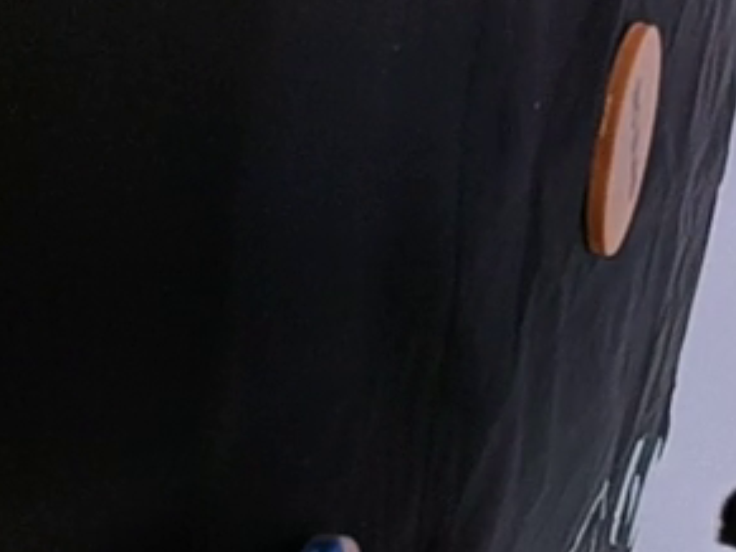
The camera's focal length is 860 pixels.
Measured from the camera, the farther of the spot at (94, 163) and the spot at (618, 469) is the spot at (618, 469).
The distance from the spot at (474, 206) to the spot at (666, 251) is 22.5 cm.
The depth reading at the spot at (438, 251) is 9.1 cm.
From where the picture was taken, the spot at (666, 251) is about 30.1 cm away.
